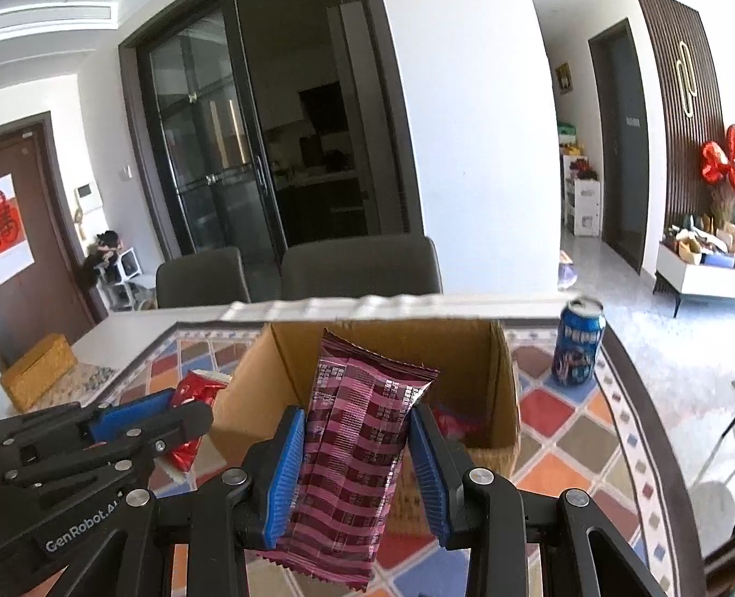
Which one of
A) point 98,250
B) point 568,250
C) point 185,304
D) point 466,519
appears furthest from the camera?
point 568,250

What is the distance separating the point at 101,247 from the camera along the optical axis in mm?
1676

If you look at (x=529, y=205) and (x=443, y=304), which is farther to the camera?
(x=529, y=205)

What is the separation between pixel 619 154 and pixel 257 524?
3.578m

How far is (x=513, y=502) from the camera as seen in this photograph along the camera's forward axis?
63mm

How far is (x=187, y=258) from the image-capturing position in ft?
3.095

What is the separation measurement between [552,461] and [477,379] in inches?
5.15

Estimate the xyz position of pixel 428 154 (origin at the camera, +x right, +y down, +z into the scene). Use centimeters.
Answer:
(24.0, -56.9, 121.9)

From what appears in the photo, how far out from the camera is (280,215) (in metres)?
1.623

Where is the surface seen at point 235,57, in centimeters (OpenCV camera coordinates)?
(-63.0, -121.4, 124.1)

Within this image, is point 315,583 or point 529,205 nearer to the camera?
point 315,583

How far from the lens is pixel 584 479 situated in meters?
0.254

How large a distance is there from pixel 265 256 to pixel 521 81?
60.00 inches

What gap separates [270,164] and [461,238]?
980mm

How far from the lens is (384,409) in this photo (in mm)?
114

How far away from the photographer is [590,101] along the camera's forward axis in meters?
2.365

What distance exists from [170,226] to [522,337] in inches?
78.73

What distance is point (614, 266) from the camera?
2256mm

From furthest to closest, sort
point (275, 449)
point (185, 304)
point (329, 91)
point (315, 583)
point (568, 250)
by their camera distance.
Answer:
point (329, 91) → point (568, 250) → point (185, 304) → point (315, 583) → point (275, 449)

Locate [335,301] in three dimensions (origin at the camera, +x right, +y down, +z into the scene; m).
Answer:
(-0.070, 0.006, 0.719)

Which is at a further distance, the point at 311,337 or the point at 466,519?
the point at 311,337

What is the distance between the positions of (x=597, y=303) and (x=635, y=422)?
0.160 m

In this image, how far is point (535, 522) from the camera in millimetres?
61
